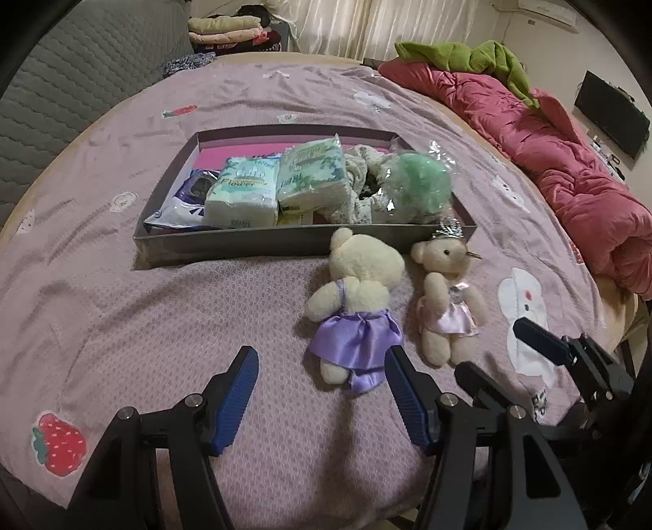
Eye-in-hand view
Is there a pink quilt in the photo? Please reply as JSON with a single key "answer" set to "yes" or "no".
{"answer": "yes"}

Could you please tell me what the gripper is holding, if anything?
Nothing

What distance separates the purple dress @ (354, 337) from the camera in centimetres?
14.6 centimeters

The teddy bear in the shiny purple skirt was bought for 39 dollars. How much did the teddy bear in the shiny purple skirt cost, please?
39 dollars

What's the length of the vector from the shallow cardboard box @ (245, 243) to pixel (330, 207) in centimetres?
6.9 centimeters

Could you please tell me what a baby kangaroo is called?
A joey

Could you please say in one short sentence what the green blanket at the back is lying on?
The green blanket is lying on the pink quilt.

